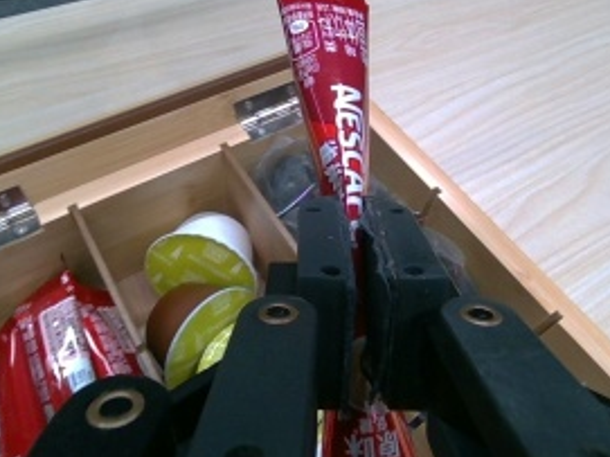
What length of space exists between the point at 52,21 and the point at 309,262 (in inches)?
16.13

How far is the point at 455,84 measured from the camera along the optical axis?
375mm

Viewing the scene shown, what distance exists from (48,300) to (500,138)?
0.982ft

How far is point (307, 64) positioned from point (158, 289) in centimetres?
15.8

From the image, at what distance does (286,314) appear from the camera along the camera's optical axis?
7.3 centimetres

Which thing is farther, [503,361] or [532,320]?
[532,320]

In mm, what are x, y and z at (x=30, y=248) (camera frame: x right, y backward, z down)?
(-113, -201, 8)

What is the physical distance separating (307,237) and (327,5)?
0.065m

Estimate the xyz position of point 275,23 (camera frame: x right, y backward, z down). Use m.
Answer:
(-0.025, -0.406, -0.173)

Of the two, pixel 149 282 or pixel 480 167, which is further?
pixel 480 167

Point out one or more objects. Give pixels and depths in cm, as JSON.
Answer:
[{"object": "box", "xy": [527, 302], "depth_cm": 19.4}, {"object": "red Nescafe stick sachet", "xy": [332, 102], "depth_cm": 10.9}]

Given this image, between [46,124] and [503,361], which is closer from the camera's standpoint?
[503,361]

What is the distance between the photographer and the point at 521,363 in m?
0.062

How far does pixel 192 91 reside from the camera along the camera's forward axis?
22.3cm

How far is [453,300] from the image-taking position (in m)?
0.075

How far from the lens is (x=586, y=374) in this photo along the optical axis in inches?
7.18

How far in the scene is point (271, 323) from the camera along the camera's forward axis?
0.070 m

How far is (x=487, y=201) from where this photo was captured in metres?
0.312
